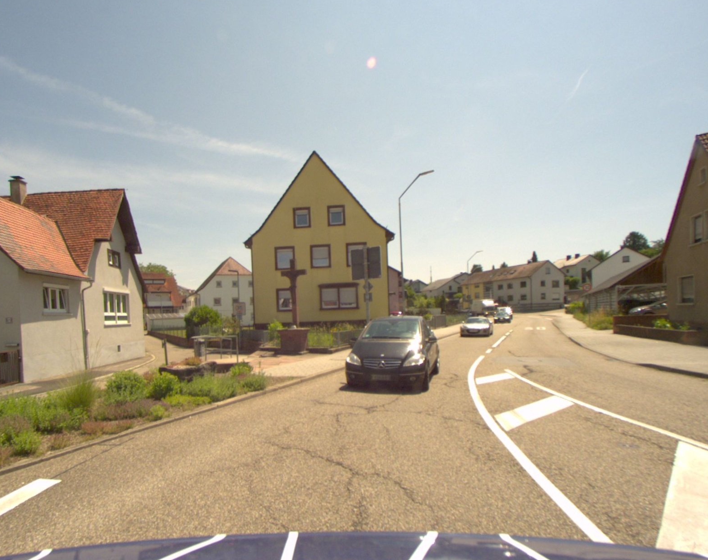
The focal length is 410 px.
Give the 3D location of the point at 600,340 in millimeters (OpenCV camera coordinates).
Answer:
(11885, 3164, 22269)

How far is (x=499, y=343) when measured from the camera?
76.0 feet

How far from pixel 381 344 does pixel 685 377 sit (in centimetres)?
750

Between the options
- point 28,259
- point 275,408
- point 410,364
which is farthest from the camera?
point 28,259

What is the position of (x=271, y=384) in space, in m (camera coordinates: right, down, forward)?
(-2.06, 2.53, 9.56)

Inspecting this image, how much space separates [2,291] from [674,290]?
31.1m

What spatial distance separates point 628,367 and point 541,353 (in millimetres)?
4109

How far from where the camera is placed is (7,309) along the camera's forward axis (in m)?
12.8

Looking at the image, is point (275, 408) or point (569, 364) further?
point (569, 364)

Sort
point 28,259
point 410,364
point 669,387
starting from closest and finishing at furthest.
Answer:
point 410,364, point 669,387, point 28,259

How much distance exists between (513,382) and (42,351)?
16036 mm

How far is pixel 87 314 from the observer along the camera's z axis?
17149 millimetres

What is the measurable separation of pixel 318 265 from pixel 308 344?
16.5 m

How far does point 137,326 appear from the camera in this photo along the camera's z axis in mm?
22360

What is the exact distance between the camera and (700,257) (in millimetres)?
21773

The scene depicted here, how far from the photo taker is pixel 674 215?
949 inches

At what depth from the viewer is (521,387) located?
32.7 feet

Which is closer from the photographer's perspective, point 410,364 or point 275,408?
point 275,408

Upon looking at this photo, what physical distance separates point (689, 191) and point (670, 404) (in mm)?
18716

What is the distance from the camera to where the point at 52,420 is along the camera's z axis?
525 cm

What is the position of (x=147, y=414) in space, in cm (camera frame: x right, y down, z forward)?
(-340, 216, 608)

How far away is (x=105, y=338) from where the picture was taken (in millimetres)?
18559

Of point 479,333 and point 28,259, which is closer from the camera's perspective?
point 28,259
